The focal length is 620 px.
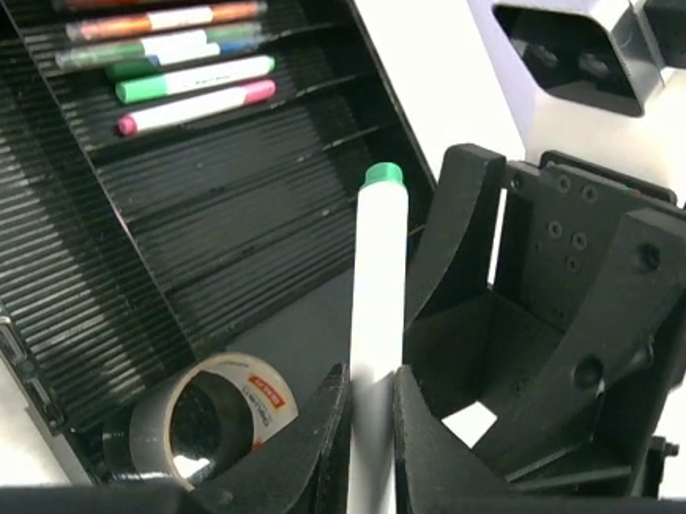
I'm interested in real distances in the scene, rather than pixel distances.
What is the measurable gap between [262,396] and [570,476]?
0.807 feet

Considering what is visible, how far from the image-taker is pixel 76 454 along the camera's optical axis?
29.0 cm

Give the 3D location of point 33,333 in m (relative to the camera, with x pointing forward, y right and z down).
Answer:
(0.329, -0.159, 0.040)

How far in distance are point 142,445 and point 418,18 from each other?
485 millimetres

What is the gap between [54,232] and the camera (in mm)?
351

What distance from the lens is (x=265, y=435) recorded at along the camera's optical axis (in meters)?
0.385

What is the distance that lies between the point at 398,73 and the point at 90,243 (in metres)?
0.338

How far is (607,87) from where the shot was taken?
0.561ft

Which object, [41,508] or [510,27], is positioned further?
[510,27]

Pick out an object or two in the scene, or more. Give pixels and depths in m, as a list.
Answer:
- white marker (374,380): 0.141 m

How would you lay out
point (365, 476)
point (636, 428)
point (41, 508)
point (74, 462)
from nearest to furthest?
1. point (41, 508)
2. point (365, 476)
3. point (636, 428)
4. point (74, 462)

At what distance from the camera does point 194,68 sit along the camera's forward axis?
0.434 m

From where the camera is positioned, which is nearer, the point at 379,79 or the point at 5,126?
the point at 5,126

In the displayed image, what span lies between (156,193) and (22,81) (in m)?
0.091

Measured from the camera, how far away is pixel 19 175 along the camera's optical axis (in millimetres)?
348

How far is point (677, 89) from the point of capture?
0.541 feet

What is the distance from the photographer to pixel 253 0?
480 millimetres

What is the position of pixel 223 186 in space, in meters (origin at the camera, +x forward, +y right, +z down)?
(0.428, -0.080, -0.046)
